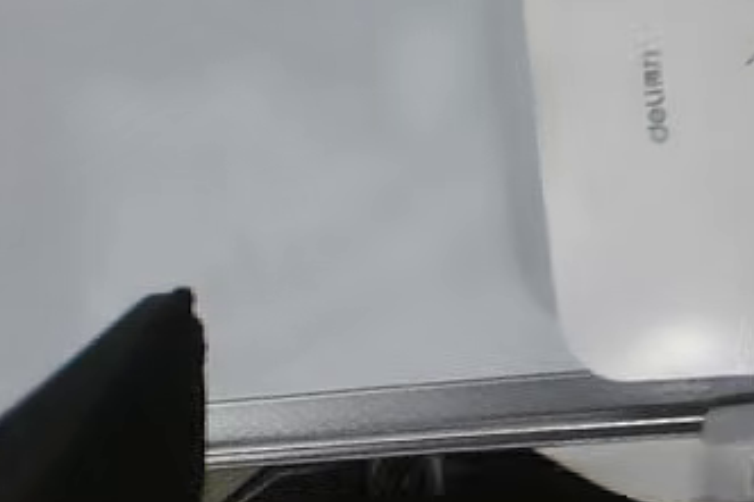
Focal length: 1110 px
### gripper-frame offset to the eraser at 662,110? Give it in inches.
right 1.8, down 1.3, forward 5.6

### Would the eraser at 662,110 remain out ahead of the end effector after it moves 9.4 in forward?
No.

